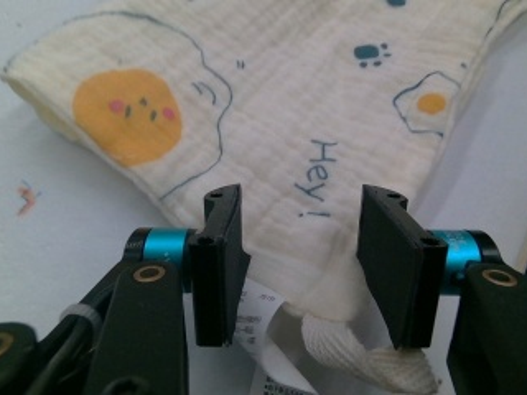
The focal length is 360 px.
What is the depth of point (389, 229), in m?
0.080
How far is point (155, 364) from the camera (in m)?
0.047
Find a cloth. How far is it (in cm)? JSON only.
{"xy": [289, 97], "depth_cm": 14.4}
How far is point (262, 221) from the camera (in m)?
0.102
